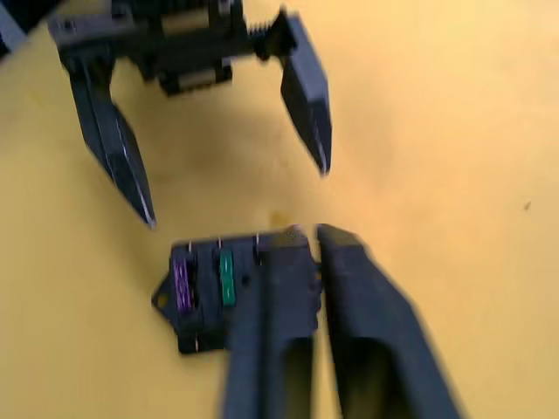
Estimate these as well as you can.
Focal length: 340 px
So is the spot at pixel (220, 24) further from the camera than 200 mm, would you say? No.
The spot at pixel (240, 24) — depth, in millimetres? 156 mm.
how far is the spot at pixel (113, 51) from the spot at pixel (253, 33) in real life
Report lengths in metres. 0.064 m.
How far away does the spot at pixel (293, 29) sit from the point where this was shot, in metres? 0.158 m.
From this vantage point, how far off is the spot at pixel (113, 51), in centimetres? 14.5 cm.
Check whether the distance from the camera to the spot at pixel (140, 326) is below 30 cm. Yes.
